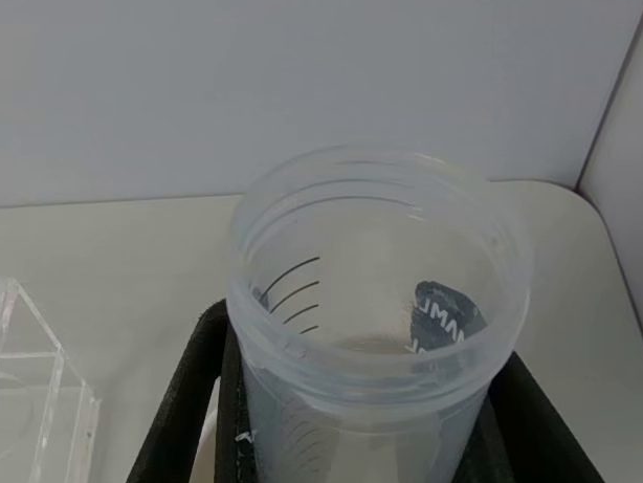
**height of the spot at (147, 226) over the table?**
It's 0.0 centimeters up.

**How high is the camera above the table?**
The camera is at 21.5 centimeters.

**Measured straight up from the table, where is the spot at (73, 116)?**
It's 4.7 centimeters up.

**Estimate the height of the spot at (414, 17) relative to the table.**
Its height is 7.8 centimeters.

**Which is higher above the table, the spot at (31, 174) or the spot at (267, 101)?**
The spot at (267, 101) is higher.

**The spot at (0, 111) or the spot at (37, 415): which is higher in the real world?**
The spot at (0, 111) is higher.

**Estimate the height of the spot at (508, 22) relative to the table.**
It's 7.4 centimeters up.

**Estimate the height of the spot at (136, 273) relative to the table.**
It's 0.0 centimeters up.

